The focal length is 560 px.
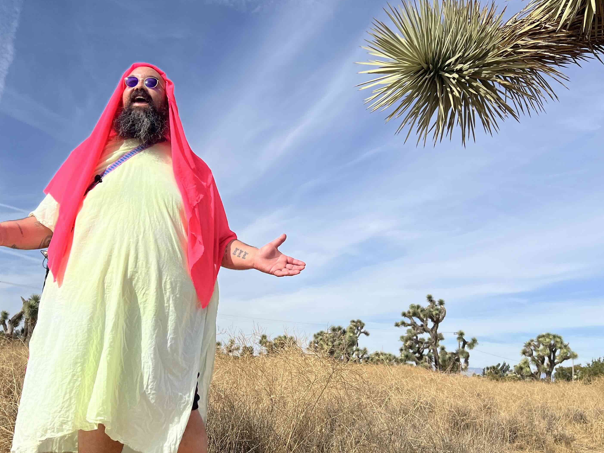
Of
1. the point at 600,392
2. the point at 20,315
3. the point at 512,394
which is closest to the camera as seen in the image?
the point at 512,394

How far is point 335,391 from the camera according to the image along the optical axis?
17.9ft

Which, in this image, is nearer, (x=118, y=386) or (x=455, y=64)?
(x=118, y=386)

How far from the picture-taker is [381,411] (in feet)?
16.8

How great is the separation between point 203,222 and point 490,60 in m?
3.23

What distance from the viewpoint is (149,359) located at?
2472 millimetres

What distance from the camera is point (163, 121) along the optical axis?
310cm

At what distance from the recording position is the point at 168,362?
253 cm

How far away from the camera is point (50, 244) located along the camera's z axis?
273 centimetres

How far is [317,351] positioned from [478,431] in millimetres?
2038

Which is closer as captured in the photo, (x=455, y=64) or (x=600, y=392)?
(x=455, y=64)

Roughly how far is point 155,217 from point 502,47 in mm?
3565

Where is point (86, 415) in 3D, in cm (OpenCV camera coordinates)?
(-94, 82, 240)

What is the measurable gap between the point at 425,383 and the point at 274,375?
502cm

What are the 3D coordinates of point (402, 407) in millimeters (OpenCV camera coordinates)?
(1085, 1960, 6031)

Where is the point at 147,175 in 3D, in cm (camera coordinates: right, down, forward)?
(-78, -26, 284)

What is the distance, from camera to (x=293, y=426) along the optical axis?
439cm

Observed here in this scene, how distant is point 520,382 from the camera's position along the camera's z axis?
15847mm

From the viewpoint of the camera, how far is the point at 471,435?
17.5ft

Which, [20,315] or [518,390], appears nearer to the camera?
[518,390]

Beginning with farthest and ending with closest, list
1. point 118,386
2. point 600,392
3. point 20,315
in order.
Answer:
point 20,315 → point 600,392 → point 118,386

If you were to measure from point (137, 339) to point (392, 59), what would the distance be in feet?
12.8

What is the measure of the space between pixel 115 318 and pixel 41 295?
0.51m
